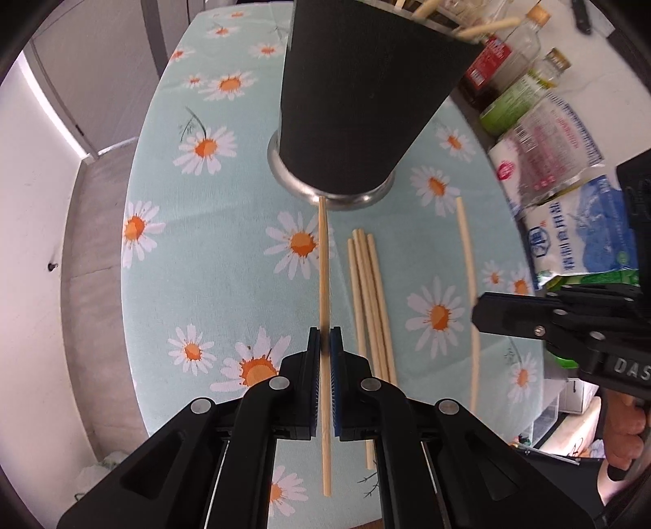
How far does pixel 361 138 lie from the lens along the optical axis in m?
0.132

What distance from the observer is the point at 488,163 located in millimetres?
267

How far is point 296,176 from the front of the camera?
0.190m

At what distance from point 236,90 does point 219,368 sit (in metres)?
0.282

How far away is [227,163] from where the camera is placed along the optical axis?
0.194m

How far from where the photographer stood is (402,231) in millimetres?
213

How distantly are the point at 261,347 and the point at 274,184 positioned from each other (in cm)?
13.1

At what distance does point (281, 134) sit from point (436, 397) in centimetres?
25.1

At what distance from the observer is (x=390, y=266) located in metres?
0.203

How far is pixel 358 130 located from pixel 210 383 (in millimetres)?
192

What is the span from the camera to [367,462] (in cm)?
16.1

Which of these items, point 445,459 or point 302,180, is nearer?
point 445,459

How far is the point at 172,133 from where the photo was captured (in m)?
0.190

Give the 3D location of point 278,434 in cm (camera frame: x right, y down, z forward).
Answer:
(-1.6, 5.2, 6.8)

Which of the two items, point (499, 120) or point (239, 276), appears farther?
point (499, 120)

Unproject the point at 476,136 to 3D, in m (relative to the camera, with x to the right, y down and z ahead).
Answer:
(0.220, -0.201, 0.283)

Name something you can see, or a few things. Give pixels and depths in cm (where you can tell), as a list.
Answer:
- single pale wooden chopstick (323, 285)
- daisy-print cloth (228, 244): 18.0 cm
- tall black utensil holder (357, 102): 10.5 cm
